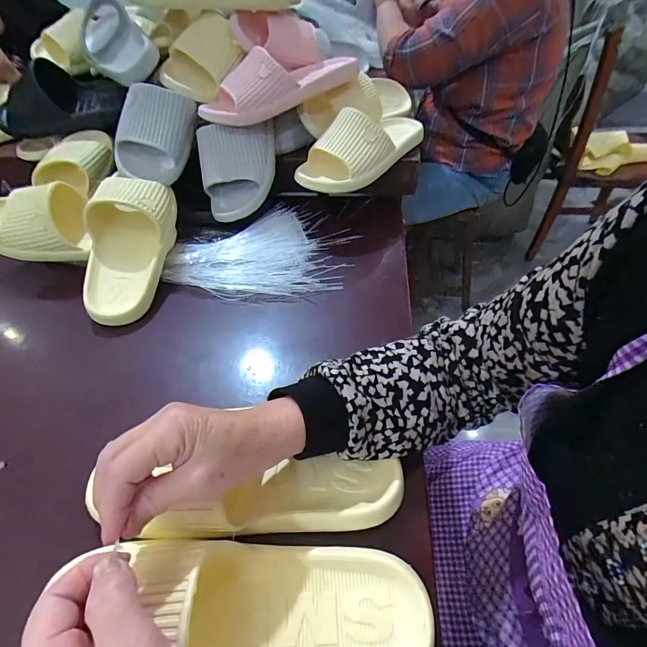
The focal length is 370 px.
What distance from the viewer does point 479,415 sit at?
374 mm

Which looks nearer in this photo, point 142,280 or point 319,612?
point 319,612

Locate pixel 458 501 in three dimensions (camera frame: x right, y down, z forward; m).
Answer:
(0.178, 0.235, 0.492)

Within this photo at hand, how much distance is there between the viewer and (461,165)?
107.7 centimetres

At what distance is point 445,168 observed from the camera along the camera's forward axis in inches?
42.04

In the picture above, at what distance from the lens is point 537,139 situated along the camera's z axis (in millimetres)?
1203

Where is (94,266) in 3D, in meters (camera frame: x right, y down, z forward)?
(-0.306, -0.076, 0.498)

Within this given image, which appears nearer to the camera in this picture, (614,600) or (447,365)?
(614,600)

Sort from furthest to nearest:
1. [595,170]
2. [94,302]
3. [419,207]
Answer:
[595,170] > [419,207] > [94,302]

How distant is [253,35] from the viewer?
58.6cm

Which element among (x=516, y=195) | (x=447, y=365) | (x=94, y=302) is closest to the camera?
(x=447, y=365)

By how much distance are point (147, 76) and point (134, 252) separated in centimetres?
28.1

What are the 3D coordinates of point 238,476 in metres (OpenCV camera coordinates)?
(-0.057, 0.102, 0.250)

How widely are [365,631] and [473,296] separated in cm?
161.1

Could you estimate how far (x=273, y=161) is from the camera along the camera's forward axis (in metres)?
0.579

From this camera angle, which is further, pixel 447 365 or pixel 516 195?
pixel 516 195

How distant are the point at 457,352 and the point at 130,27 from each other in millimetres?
719

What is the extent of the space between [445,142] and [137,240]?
35.52 inches

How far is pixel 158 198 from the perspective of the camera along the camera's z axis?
53.5 cm

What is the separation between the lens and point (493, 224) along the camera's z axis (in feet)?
5.704

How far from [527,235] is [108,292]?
6.429ft

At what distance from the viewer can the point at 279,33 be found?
606 mm

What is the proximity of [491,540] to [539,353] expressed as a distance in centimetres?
26.8
